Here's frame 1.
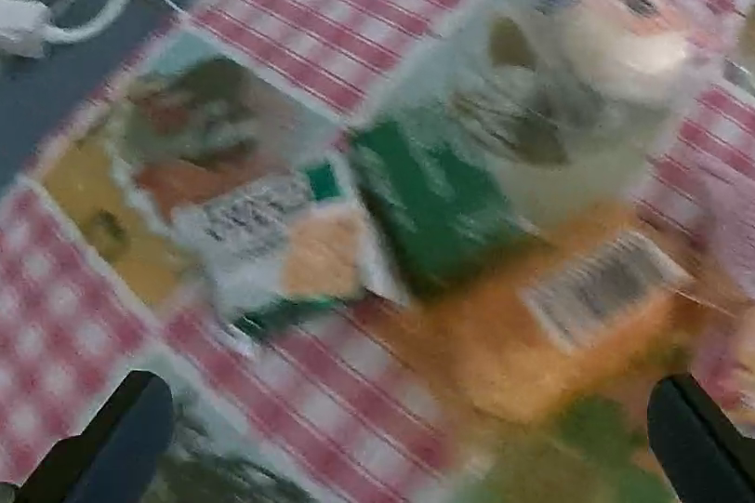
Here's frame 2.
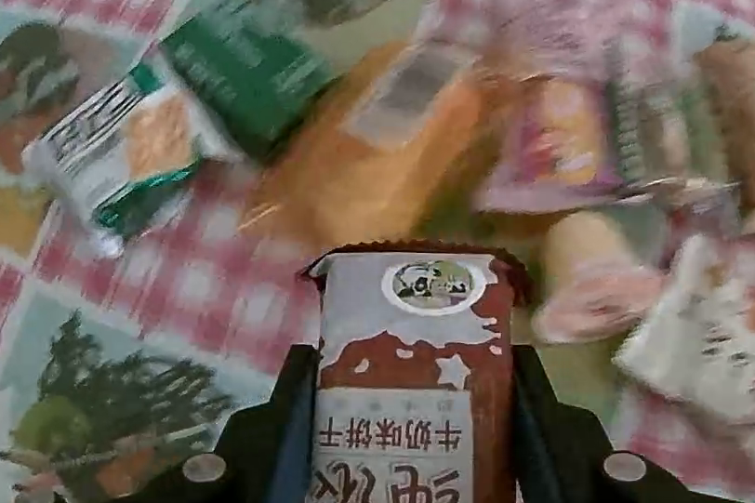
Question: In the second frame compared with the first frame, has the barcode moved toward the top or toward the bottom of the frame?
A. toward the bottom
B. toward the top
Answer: B

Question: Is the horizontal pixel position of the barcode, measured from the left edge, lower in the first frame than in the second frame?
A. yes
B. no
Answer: B

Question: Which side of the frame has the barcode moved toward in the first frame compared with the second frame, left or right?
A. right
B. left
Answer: A

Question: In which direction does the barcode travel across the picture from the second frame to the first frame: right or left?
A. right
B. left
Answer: A

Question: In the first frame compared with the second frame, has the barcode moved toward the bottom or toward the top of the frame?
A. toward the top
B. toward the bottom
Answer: B

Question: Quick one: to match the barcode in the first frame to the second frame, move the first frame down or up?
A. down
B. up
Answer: B

